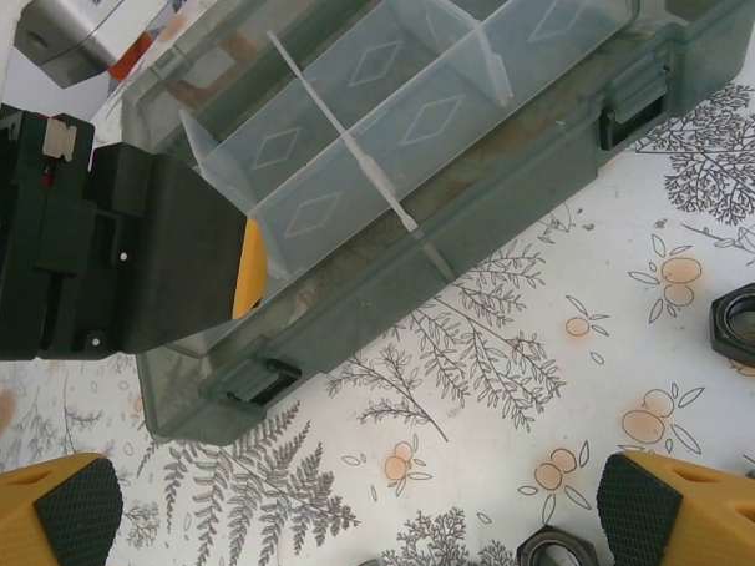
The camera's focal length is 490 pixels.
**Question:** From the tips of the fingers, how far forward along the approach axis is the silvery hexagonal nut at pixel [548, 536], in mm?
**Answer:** 39 millimetres

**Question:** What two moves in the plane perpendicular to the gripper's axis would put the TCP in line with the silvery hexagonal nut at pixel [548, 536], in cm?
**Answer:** right 6.2 centimetres; down 6.8 centimetres

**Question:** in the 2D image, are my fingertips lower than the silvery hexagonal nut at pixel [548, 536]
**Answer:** no

